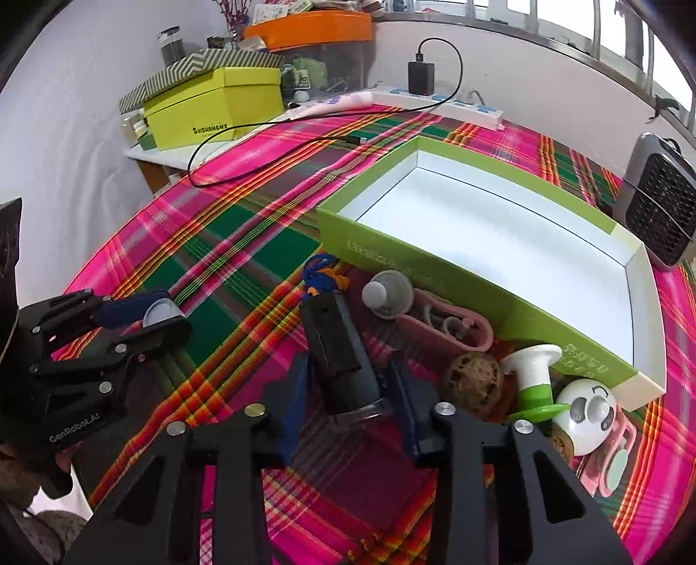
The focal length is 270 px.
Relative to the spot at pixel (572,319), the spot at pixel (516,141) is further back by 0.17 m.
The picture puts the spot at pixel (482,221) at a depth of 0.18 m.
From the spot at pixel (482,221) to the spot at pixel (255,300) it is 0.17 m.
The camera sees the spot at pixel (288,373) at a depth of 0.10 m.
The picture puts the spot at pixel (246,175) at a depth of 0.26 m.
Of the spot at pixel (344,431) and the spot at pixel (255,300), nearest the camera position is the spot at pixel (344,431).
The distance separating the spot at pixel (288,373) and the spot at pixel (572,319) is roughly 0.17 m.
